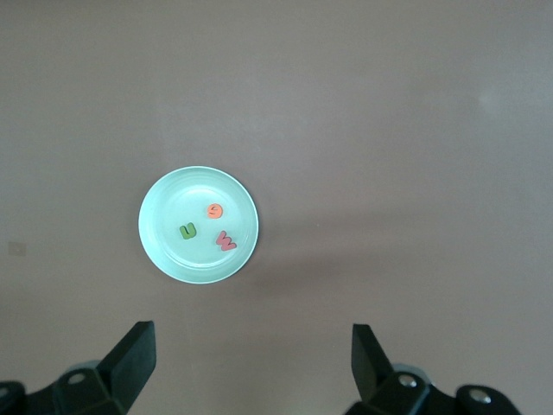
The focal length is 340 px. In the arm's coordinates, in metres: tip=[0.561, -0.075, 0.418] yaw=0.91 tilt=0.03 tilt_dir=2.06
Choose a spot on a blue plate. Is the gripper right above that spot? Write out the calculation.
Blue plate: pixel (199, 222)
Spot straight below the gripper: (267, 220)
Offset right in the picture ~ -0.118 m
Offset up in the picture ~ 0.000 m
Picture right, in the arm's axes = (cos(yaw), sin(yaw)) = (cos(0.91), sin(0.91)) = (0.614, 0.790)
Picture up, in the arm's axes = (-sin(yaw), cos(yaw)) = (-0.790, 0.614)
Move = offset right * picture right + offset up * picture up = -0.118 * (0.614, 0.790) + 0.000 * (-0.790, 0.614) = (-0.072, -0.093) m
Target = tip + move = (0.561, -0.075) + (-0.072, -0.093) = (0.489, -0.168) m
Length of the move = sqrt((-0.072)**2 + (-0.093)**2) = 0.118 m
Lined up (within 0.02 m)? 0.118 >= 0.02, so no
